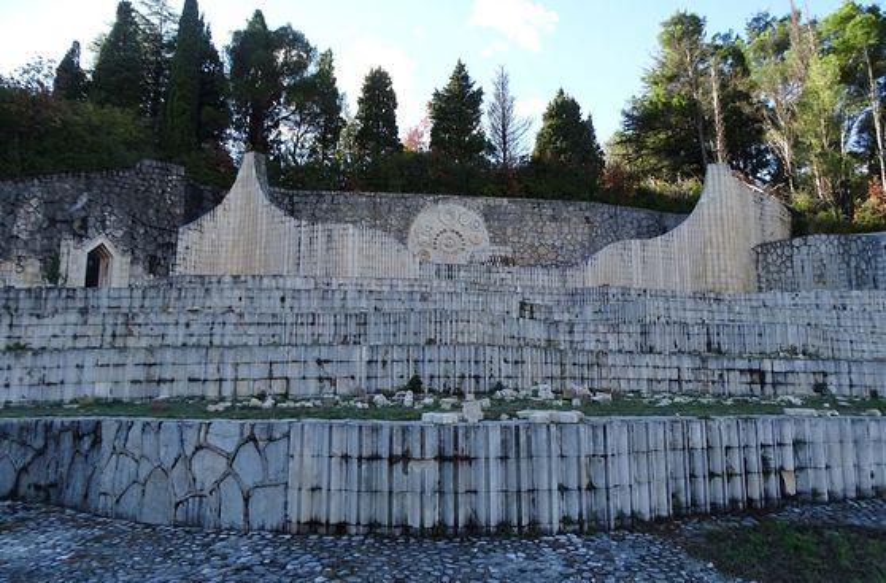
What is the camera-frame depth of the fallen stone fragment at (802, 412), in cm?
609.0
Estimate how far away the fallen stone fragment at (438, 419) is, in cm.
464.5
